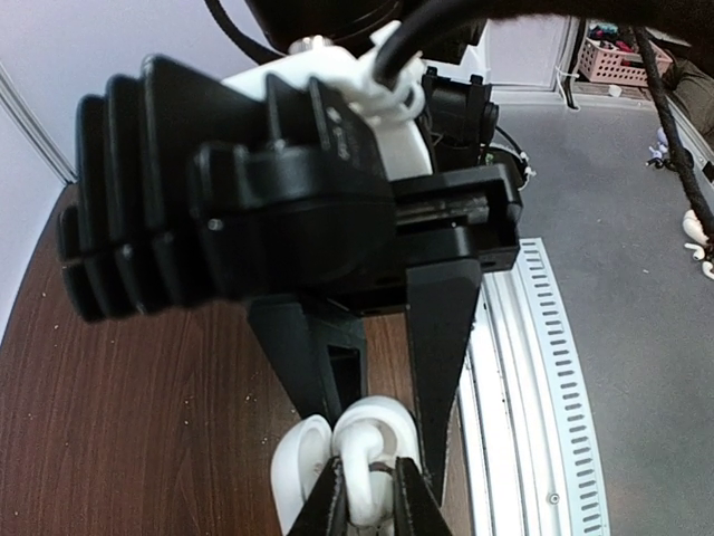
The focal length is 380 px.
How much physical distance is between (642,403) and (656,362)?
5.2 centimetres

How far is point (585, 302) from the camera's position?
0.361 meters

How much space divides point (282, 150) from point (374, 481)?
8.5cm

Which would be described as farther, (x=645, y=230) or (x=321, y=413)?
(x=645, y=230)

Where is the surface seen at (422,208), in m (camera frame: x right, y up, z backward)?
(0.016, 0.020, -0.104)

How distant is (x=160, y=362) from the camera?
380 millimetres

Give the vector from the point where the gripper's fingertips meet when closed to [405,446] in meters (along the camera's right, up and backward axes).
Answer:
(0.010, 0.007, -0.003)

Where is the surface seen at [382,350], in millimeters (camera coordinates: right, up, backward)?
(15, -69, -364)

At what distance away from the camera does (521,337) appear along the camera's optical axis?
0.352 metres

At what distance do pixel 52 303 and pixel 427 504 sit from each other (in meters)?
0.628

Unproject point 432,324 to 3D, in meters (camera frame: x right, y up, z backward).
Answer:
(0.017, -0.012, -0.097)

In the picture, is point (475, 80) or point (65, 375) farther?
point (65, 375)

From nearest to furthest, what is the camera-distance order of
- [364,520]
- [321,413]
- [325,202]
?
[325,202] → [364,520] → [321,413]

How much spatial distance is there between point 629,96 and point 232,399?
83.1 centimetres

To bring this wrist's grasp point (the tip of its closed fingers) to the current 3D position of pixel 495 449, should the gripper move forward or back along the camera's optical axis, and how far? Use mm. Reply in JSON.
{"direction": "forward", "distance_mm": 208}

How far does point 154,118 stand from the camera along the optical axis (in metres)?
0.028

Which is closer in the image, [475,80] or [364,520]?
[364,520]

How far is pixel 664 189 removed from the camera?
0.427m

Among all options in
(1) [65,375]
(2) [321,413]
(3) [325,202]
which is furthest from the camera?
(1) [65,375]

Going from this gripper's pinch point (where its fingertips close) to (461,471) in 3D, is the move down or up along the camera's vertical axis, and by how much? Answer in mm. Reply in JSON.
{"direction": "down", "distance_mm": 117}

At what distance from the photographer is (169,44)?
45.8 centimetres

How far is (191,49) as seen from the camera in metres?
0.474

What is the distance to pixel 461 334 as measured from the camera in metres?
0.096

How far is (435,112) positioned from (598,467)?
38.4cm

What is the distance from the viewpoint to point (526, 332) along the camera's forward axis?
35.4cm

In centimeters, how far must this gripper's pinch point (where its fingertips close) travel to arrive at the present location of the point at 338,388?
3.9

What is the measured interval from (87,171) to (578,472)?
382 mm
